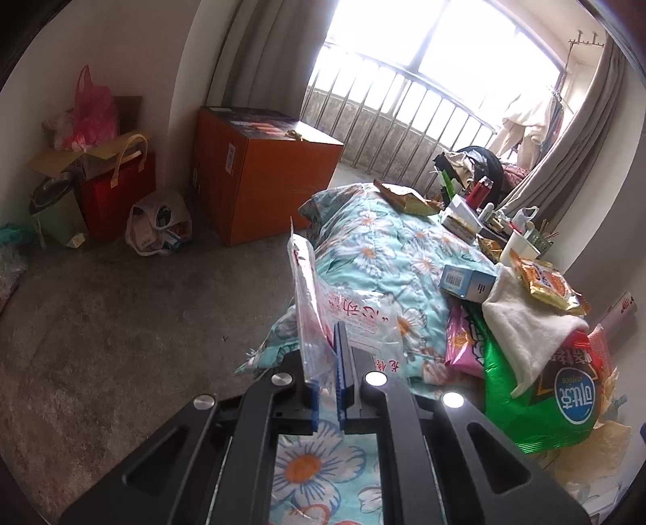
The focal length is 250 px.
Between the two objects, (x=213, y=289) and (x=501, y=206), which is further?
(x=501, y=206)

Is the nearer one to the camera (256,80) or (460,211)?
(256,80)

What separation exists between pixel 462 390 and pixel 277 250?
0.90 m

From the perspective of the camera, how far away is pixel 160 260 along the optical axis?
741 mm

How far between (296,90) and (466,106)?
163.0 centimetres

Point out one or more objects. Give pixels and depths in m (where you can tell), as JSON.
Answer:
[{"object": "green snack bag", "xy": [541, 388]}, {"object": "orange box", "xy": [259, 170], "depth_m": 0.741}, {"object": "clear plastic bag", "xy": [323, 307]}, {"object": "gold wrapper", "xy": [408, 198], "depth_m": 0.398}, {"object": "floral quilt", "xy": [388, 250], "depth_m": 0.285}, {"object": "small blue box", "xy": [464, 281], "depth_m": 0.218}]

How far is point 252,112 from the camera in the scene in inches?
37.48

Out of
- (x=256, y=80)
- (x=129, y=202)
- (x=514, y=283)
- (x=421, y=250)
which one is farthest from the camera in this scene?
(x=256, y=80)

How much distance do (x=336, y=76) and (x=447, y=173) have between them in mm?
1213

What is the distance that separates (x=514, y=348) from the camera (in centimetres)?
13.8

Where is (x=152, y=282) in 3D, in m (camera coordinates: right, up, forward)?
(-0.558, -0.034, 0.672)

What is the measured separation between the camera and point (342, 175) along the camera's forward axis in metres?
1.89

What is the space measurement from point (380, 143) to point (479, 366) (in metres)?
2.21

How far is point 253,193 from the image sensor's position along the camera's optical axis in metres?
0.80

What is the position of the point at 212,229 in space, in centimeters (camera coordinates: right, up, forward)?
(-45.8, 17.5, 95.4)

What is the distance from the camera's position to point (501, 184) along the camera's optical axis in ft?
4.18

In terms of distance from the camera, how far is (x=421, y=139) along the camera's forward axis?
1860 millimetres

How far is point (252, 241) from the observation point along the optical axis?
0.98 metres
